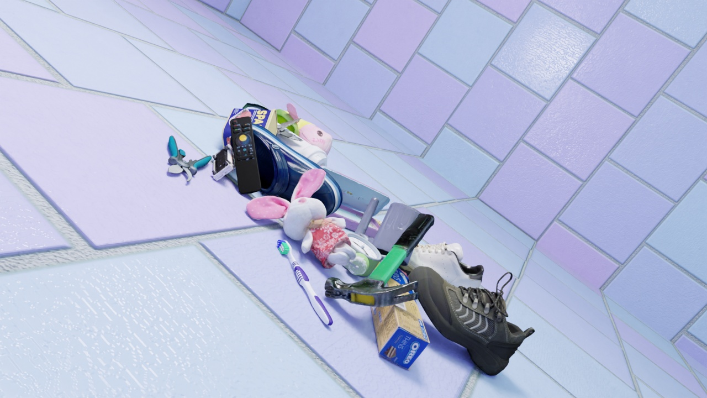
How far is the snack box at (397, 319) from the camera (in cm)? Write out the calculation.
Opposite edges: (388, 282), (414, 361)
Real size across the view ≈ 13.0 cm
Apparent size = √((414 - 388)² + (361 - 282)²) = 83 px
Focal length ≈ 510 px
Depth = focal length × real size / apparent size = 510 × 13.0 / 83 = 79.9 cm
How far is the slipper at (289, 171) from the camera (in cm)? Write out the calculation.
Opposite edges: (252, 135), (342, 198)
Real size across the view ≈ 20.8 cm
Apparent size = √((342 - 252)² + (198 - 135)²) = 110 px
Depth = focal length × real size / apparent size = 510 × 20.8 / 110 = 96.4 cm
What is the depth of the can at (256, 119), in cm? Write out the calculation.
Opposite edges: (223, 129), (276, 117)
Real size across the view ≈ 11.5 cm
Apparent size = √((276 - 223)² + (129 - 117)²) = 54 px
Depth = focal length × real size / apparent size = 510 × 11.5 / 54 = 108.6 cm
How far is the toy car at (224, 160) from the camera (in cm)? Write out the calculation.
Opposite edges: (230, 144), (214, 180)
Real size across the view ≈ 7.1 cm
Apparent size = √((230 - 214)² + (180 - 144)²) = 39 px
Depth = focal length × real size / apparent size = 510 × 7.1 / 39 = 92.8 cm
